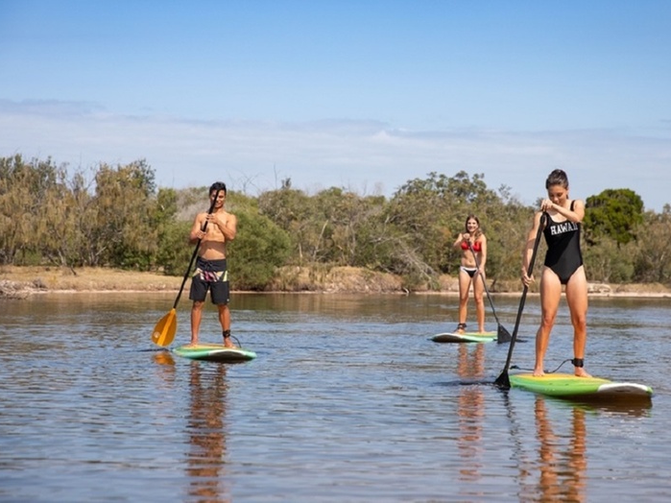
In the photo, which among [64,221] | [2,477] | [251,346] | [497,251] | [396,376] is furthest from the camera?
[497,251]

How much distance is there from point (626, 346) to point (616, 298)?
112ft

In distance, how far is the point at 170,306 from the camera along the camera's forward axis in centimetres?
3133

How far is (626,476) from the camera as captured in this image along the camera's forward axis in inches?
294

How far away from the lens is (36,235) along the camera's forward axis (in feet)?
152

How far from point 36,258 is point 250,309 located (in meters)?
20.6

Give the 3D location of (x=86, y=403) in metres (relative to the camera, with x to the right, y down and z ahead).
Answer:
(-2.20, 1.35, 10.51)

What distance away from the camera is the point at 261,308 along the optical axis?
1237 inches

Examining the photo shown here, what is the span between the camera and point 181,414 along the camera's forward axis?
998 centimetres

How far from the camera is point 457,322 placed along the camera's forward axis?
26.4 m

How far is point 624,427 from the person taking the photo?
9504mm

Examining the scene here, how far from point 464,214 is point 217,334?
1921 inches

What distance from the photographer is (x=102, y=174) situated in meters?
50.9

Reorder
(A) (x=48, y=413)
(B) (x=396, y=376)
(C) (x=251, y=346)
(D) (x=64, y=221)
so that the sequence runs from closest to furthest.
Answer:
(A) (x=48, y=413) < (B) (x=396, y=376) < (C) (x=251, y=346) < (D) (x=64, y=221)

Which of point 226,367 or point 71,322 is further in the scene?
point 71,322

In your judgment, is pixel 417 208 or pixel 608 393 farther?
pixel 417 208

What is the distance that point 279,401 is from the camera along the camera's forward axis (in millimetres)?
10830

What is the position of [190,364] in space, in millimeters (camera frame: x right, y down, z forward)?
(-1762, 1372, 14395)

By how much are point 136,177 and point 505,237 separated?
19.1m

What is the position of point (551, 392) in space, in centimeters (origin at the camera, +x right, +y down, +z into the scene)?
(208, 135, 1131)

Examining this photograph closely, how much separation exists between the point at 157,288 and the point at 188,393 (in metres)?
34.8

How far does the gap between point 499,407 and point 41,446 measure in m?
4.27

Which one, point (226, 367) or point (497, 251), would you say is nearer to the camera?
point (226, 367)
